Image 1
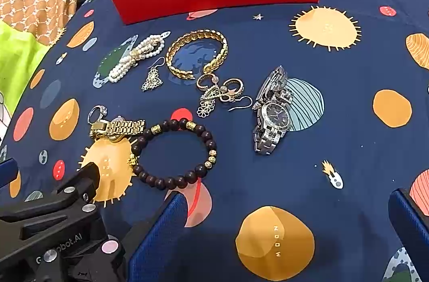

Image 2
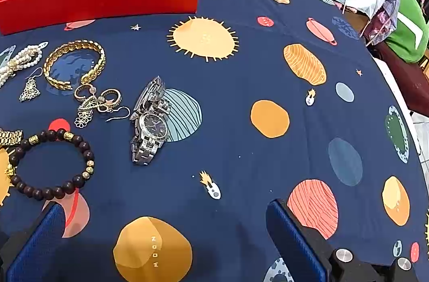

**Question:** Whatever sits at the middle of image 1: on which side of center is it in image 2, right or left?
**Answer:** left

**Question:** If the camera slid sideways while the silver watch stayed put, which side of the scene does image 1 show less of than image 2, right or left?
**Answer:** right

